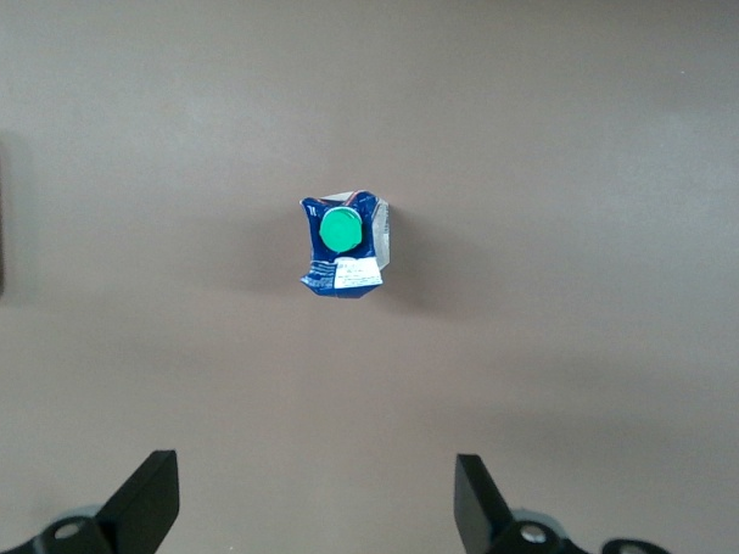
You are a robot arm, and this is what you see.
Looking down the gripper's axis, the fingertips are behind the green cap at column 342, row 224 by 0.20 m.
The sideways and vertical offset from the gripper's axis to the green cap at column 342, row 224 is 0.01 m right and 0.09 m up.
